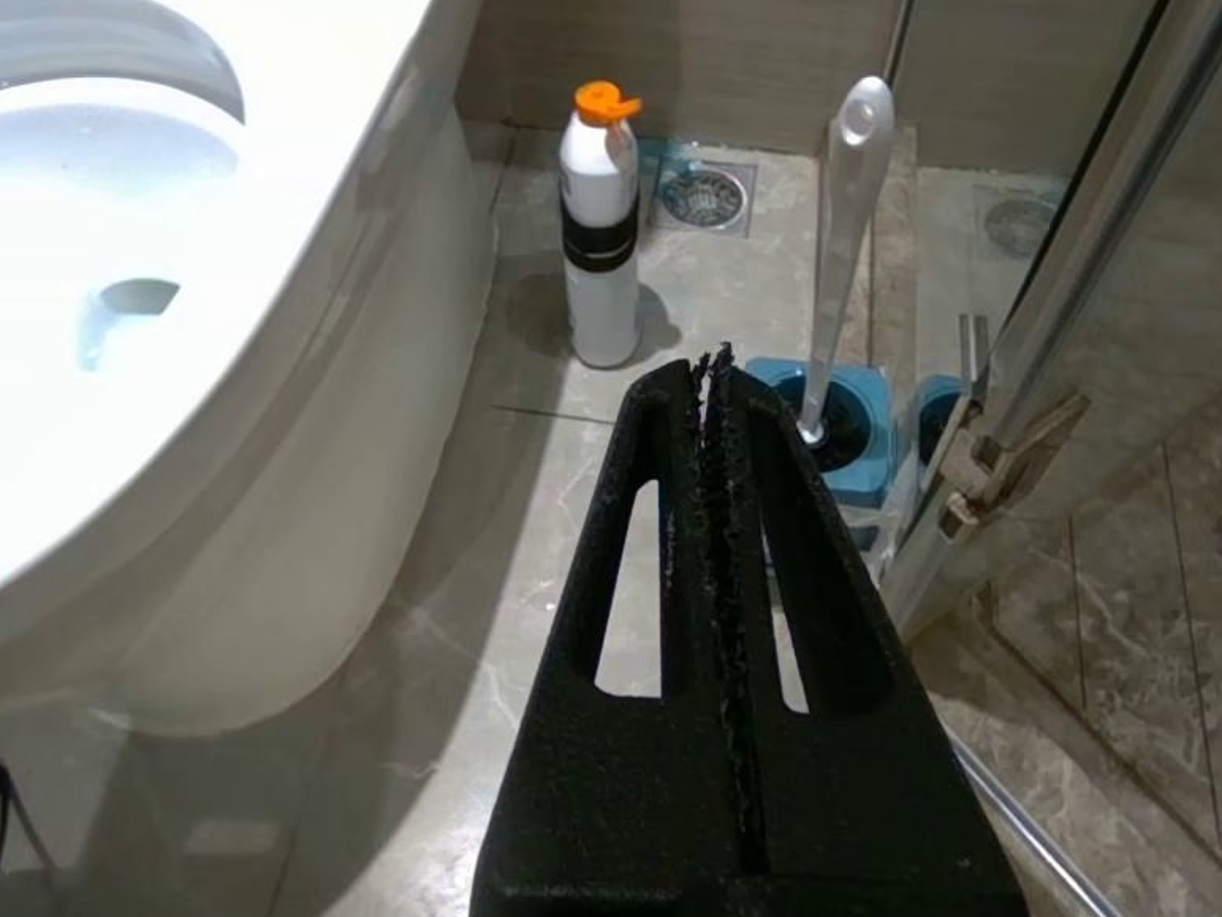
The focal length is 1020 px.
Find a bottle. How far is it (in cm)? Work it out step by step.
Pixel: (599, 233)
Edges: (559, 224), (638, 224)
Span in the image = 638 - 559 = 79 px
True span ≈ 6.1 cm
Depth = focal length × true span / span in the image = 1020 × 6.1 / 79 = 78.8 cm
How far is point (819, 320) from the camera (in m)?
0.564
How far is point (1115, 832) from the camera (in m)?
0.641
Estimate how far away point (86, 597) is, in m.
0.415
